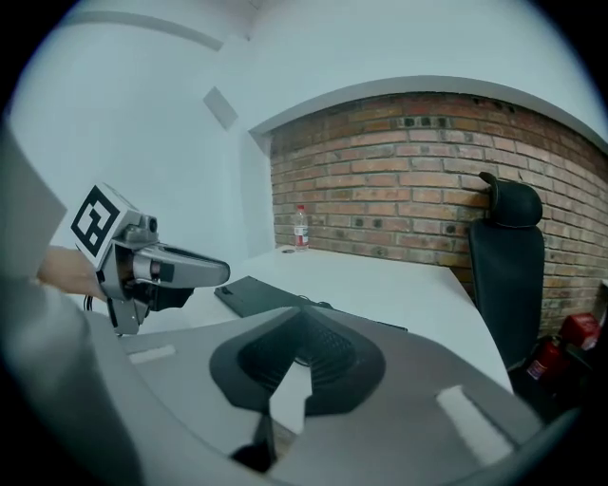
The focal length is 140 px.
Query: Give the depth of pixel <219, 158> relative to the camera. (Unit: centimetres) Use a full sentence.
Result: Pixel <219, 158> sits 67.4 centimetres from the camera.
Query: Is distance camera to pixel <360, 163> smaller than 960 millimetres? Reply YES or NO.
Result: YES.
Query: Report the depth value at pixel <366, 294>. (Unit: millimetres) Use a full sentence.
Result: The z-distance from the camera to pixel <366, 294> is 343 millimetres.
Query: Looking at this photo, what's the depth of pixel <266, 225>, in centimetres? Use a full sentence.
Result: The camera sees pixel <266, 225> at a depth of 84.1 centimetres.
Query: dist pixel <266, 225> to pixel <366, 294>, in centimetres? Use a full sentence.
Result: The segment joining pixel <266, 225> and pixel <366, 294> has a length of 66.8 centimetres.
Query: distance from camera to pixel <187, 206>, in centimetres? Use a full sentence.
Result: Pixel <187, 206> lies at roughly 58.9 centimetres from the camera.
